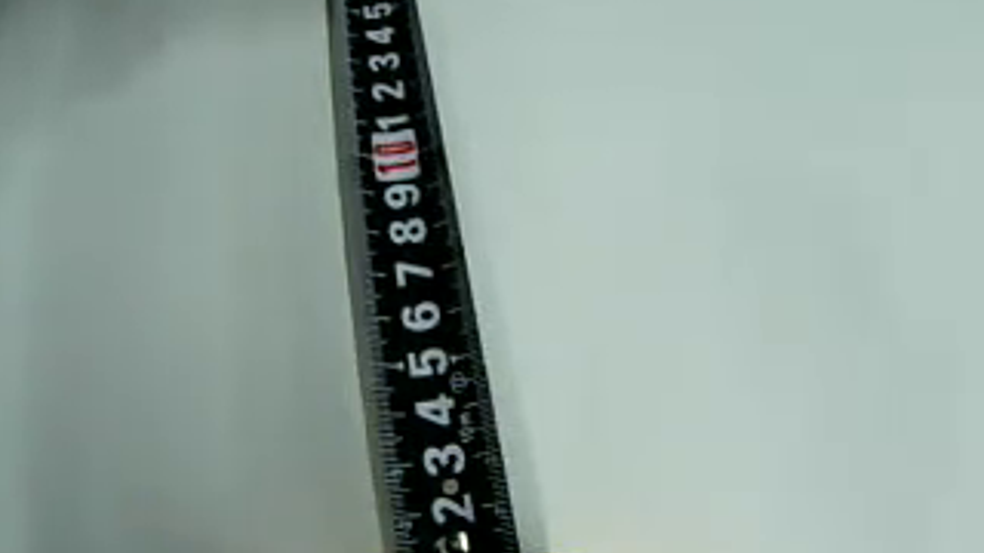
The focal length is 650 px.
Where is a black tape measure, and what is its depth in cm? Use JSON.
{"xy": [435, 425], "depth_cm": 11.7}
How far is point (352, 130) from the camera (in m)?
0.148
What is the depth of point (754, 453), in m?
0.133
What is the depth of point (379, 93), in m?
0.150
